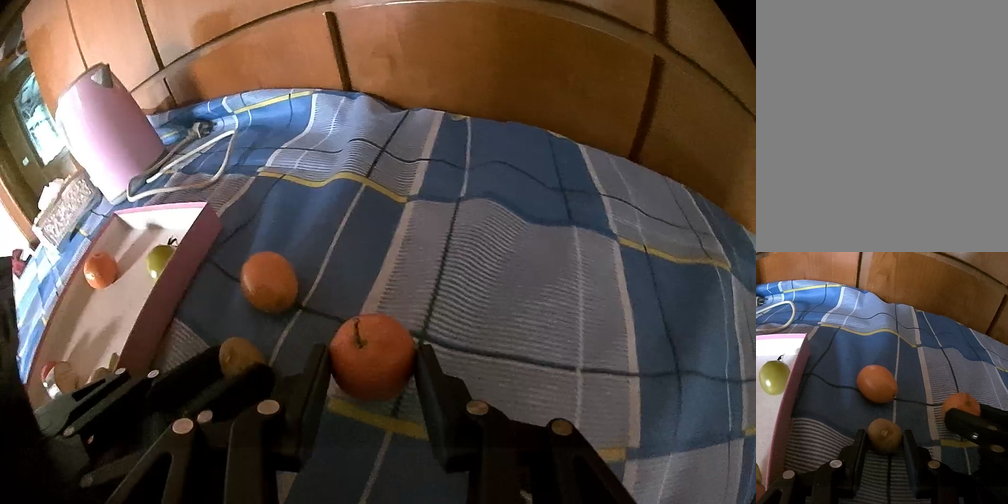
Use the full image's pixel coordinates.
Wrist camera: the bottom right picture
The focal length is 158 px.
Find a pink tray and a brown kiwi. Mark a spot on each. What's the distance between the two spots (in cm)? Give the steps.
Pink tray: pixel (787, 404), depth ≈ 11.1 cm
Brown kiwi: pixel (884, 438), depth ≈ 11.2 cm
Difference across the image ≈ 8.2 cm
Depth difference = 11.2 - 11.1 = 0.1 cm
Straight-line distance = sqrt(difference across the image^2 + depth difference^2) = sqrt(8.2^2 + 0.1^2) = 8.2 cm
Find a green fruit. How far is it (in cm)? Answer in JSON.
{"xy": [774, 377], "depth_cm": 11.5}
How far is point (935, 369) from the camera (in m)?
0.20
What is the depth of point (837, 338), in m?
0.21
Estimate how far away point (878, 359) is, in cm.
19.2
